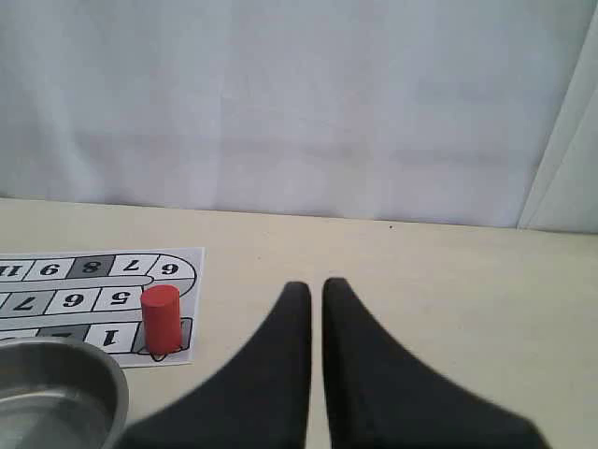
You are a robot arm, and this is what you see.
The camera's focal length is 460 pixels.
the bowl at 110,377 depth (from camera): 349mm
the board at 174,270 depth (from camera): 567mm
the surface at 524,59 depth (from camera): 612mm
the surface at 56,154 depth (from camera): 720mm
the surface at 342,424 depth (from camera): 79mm
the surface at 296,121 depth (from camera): 671mm
